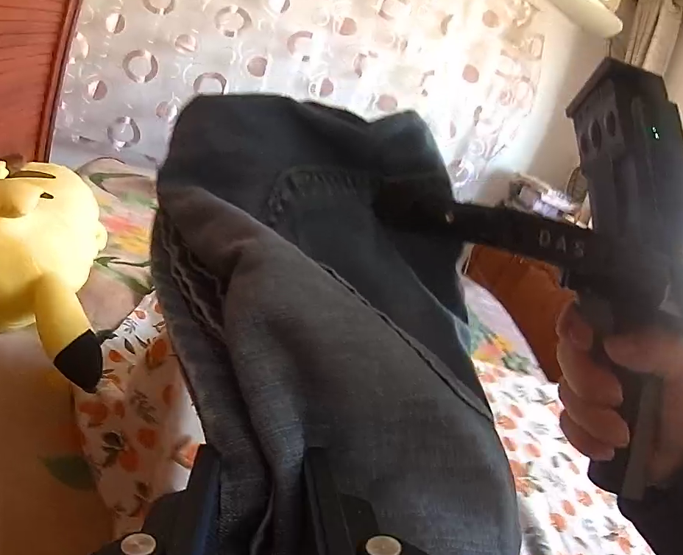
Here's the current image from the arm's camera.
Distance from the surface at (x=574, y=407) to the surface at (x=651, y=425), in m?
Approx. 0.051 m.

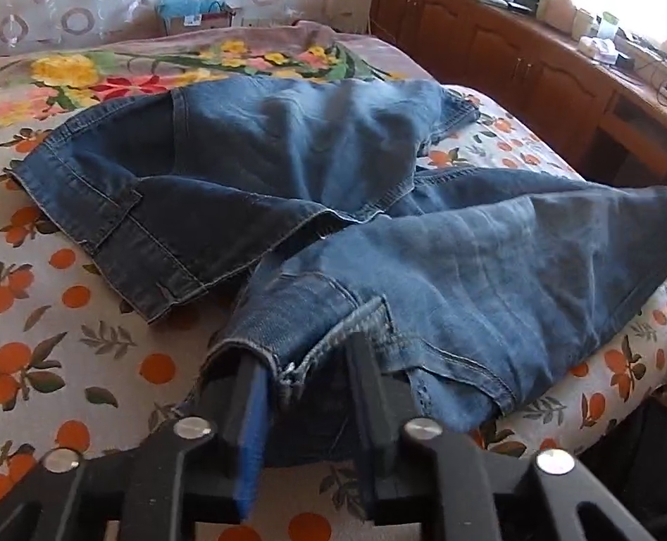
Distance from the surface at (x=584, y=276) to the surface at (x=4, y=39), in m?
Approx. 2.165 m.

